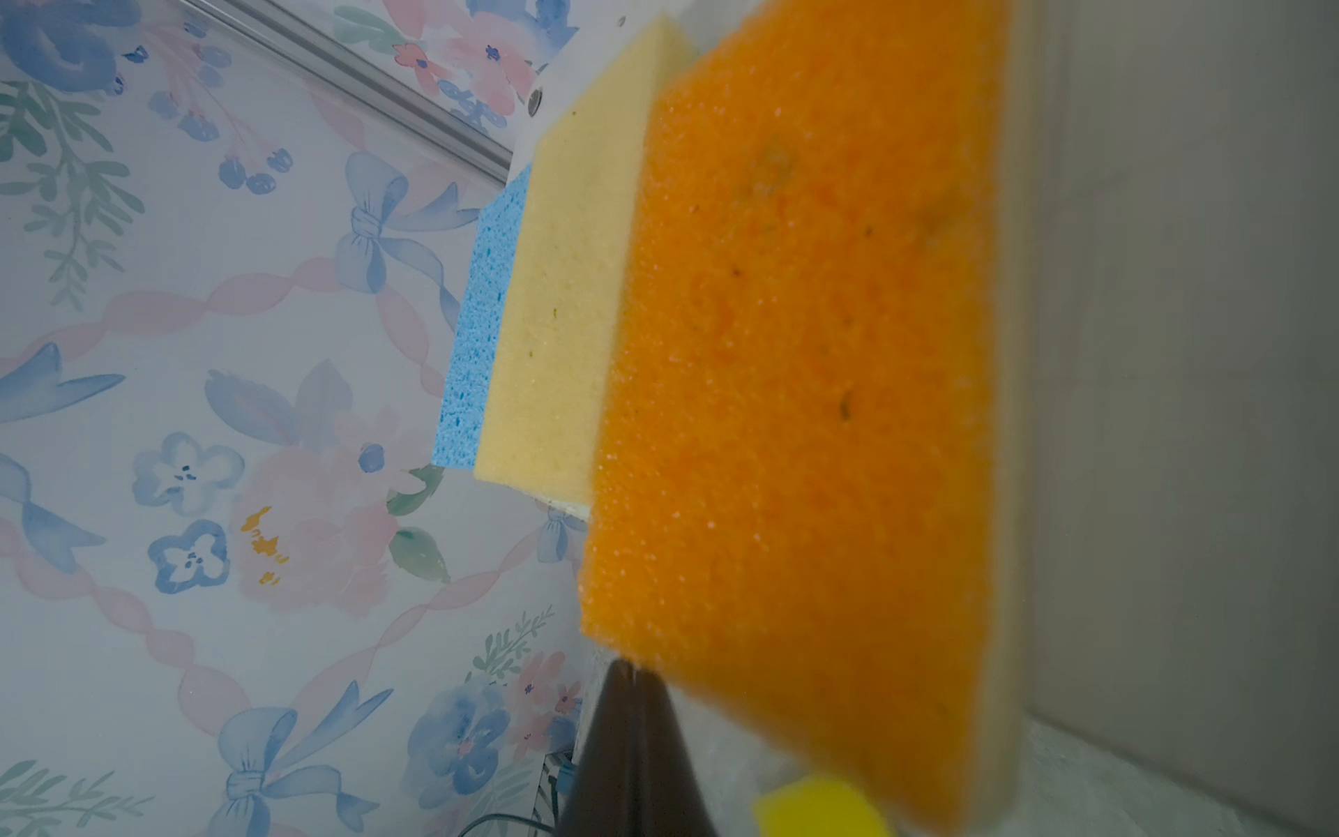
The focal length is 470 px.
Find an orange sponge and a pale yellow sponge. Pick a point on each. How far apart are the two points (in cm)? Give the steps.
Orange sponge: at (839, 356), depth ≈ 6.6 cm
Pale yellow sponge: at (560, 318), depth ≈ 13.5 cm
Difference in the image plane ≈ 5.3 cm
Depth difference = 13.5 - 6.6 = 6.9 cm
Straight-line distance = √(difference in the image plane² + depth difference²) = √(5.3² + 6.9²) = 8.7 cm
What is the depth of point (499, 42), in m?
0.434
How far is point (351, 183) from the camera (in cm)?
51.0
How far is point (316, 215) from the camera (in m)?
0.492
